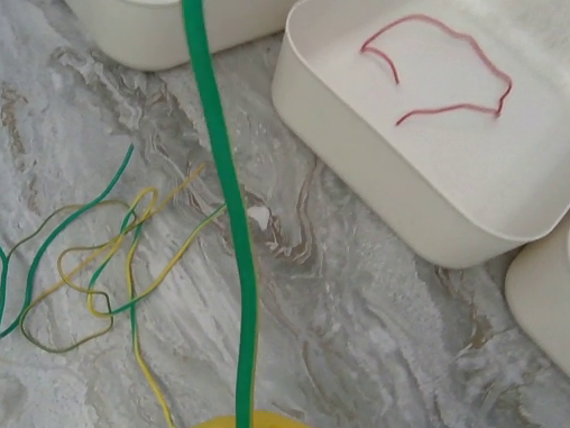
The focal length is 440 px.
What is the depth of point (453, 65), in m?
0.467
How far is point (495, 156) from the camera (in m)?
0.426
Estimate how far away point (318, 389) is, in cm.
30.4
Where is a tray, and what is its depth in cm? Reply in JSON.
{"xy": [468, 184], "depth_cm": 40.4}
